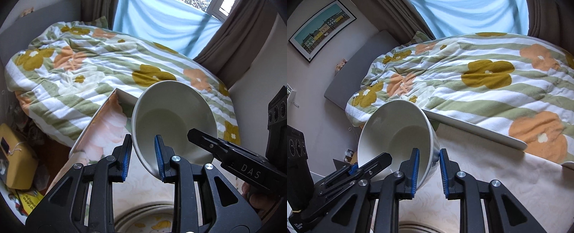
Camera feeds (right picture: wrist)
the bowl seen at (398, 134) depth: 164 mm
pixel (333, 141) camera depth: 889 mm
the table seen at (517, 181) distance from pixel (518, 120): 276 mm
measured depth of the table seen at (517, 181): 131 mm
